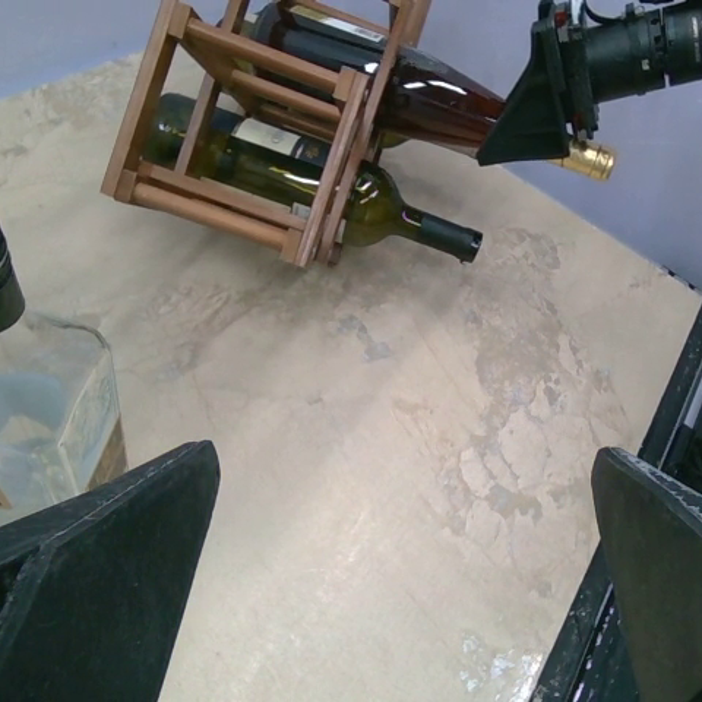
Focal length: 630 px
Prompt: To get to the wine bottle located at (256, 157), must the wine rack located at (149, 186) move right or left in the picture?
Response: right

Prompt: Moving 5.7 in along the pointing direction, do the gripper's fingertips overshoot the wine bottle located at (256, 157)? True or false?
Response: false

